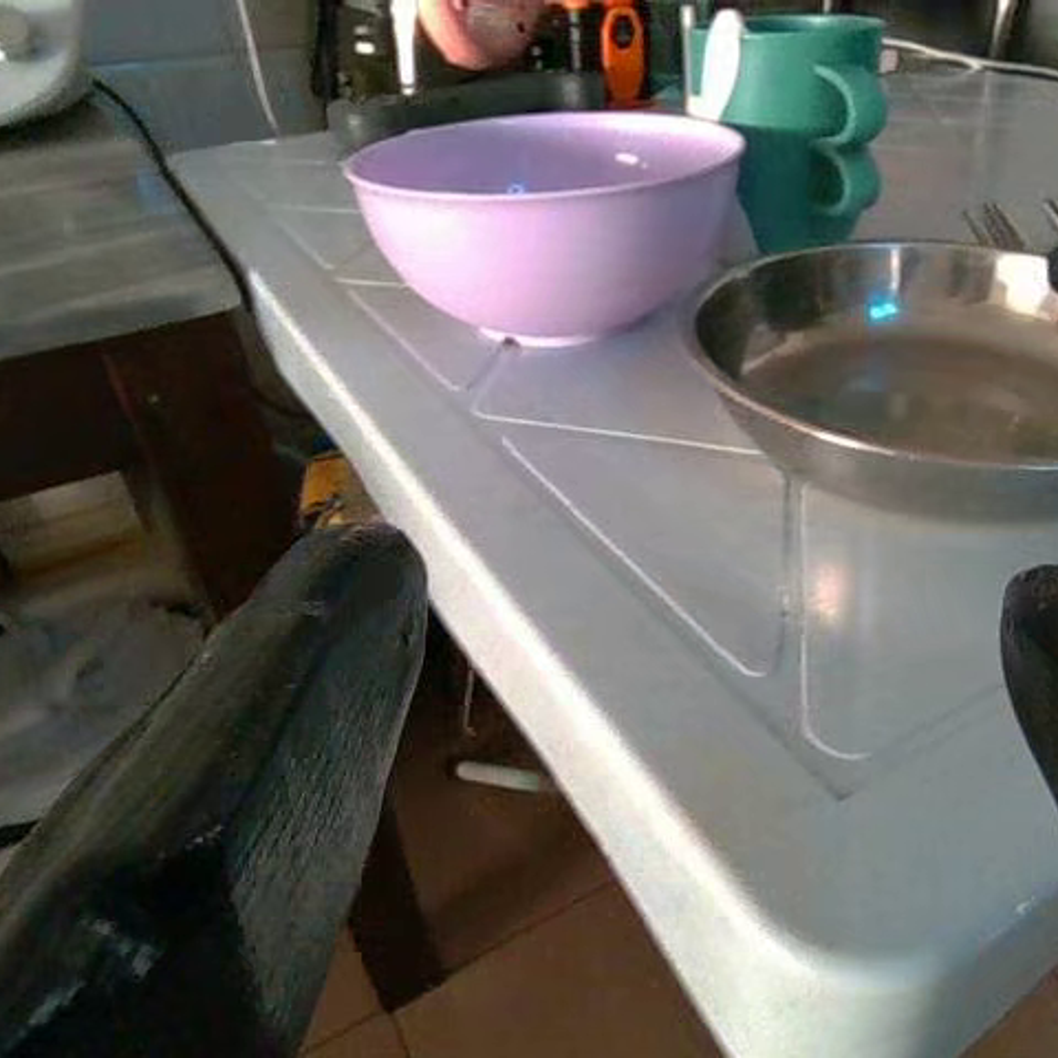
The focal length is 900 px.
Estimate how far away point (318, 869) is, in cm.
7.2
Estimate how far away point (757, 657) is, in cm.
19.0
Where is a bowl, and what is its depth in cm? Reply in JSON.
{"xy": [547, 230], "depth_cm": 27.4}
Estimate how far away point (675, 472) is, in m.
0.253
